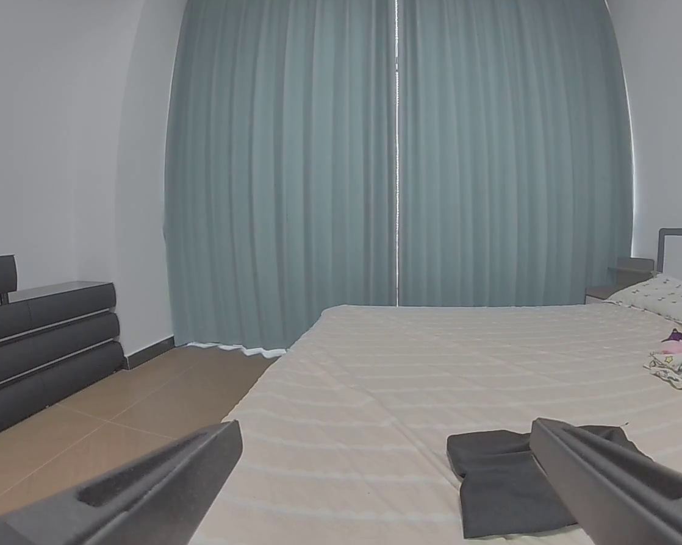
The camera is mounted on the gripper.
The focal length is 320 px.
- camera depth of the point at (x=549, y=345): 36 in
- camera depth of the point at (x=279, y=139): 78 in
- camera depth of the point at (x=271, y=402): 26 in
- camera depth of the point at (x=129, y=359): 72 in
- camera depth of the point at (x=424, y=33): 68 in
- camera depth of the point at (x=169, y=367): 75 in
